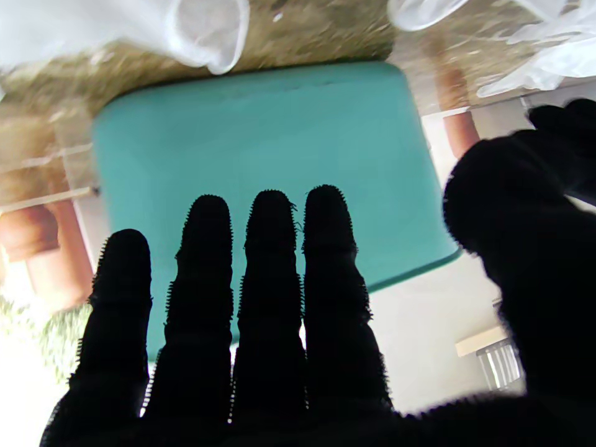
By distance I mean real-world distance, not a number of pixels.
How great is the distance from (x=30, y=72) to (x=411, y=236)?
0.226 metres

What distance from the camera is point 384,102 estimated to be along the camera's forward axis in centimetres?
23.8

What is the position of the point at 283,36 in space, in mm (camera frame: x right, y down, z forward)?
(-8, -96, 174)

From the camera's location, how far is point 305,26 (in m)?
0.170

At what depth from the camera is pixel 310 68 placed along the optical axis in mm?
217

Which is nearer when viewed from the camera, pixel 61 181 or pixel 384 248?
pixel 384 248

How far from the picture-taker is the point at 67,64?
0.138m

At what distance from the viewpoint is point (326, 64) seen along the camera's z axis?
0.223 metres

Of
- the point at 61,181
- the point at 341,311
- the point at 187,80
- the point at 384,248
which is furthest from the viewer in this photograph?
the point at 61,181

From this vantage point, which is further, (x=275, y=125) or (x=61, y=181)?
(x=61, y=181)

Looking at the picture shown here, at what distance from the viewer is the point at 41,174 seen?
29.8 centimetres

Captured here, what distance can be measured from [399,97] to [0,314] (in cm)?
57.8

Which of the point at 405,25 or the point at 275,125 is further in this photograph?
the point at 275,125

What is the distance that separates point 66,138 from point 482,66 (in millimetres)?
382

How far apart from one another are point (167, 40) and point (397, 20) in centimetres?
9.0

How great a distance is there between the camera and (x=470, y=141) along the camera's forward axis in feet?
2.333

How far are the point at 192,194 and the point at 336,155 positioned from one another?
93 millimetres

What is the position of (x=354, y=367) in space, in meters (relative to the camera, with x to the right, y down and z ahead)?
(0.013, 0.035, 0.083)

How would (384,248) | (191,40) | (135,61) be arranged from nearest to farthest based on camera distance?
(191,40) → (135,61) → (384,248)

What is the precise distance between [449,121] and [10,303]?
2.686 ft

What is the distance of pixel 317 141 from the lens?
8.38 inches

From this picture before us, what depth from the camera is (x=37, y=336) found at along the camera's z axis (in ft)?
1.518

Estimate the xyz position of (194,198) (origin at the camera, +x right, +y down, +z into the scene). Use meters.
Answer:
(-0.057, -0.014, 0.182)
